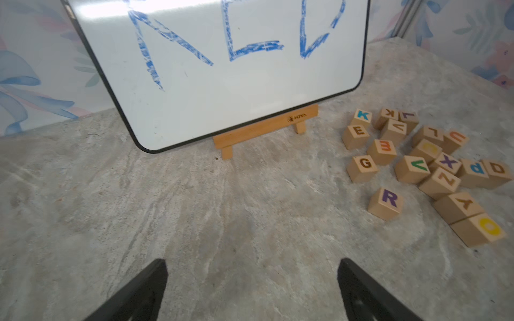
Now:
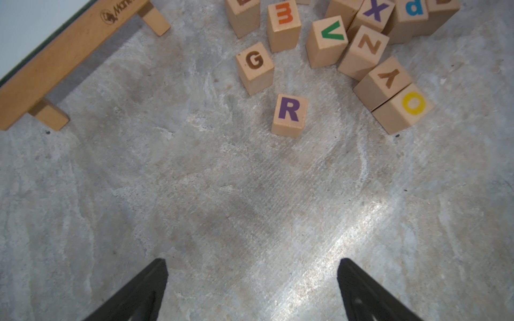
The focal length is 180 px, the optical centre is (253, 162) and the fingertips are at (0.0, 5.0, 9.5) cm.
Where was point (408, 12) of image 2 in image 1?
[472, 170]
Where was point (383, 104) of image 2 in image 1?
[462, 220]
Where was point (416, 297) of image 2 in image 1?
out of view
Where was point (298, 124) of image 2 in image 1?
[396, 209]
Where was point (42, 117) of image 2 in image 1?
[223, 150]
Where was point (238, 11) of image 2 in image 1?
[356, 136]
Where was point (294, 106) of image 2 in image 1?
[393, 197]
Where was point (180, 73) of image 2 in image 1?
[306, 155]
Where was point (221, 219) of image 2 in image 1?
[322, 259]
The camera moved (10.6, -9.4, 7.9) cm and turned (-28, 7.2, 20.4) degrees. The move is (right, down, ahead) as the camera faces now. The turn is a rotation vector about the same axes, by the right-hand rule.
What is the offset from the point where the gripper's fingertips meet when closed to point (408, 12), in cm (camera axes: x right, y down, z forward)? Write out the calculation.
Same point in image 1: (472, 170)
Lens distortion: small
Without the rotation = (472, 170) rotated by (28, -7.2, -20.4) degrees = (434, 1)
Shift in x = 434 - 408 = 26 px
Pixels from centre = 434 - 253 = 181 px
Depth = (focal length * move right - pixels from centre * move ahead) / shift = (180 * 10.6 - 181 * 7.9) / 26 = (1908 - 1429.9) / 26 = 478.1 / 26 = 18.4 cm
Right of the camera: about 15.8 cm
Down from the camera: about -14.4 cm
From the fingertips = (right, down, depth) - fingertips = (15.8, -14.4, 18.4) - (0.0, 5.0, 9.5) = (15.8, -19.4, 8.9) cm
Between the fingers? no
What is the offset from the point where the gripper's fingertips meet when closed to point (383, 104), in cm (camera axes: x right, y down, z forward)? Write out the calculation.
Same point in image 1: (462, 220)
Lens distortion: small, but non-square pixels can throw off triangulation
Estimated depth: about 17.6 cm
Right of the camera: about 12.7 cm
Down from the camera: about -5.3 cm
From the fingertips = (right, down, depth) - fingertips = (12.7, -5.3, 17.6) - (0.0, 5.0, 9.5) = (12.7, -10.3, 8.1) cm
Between the fingers? no
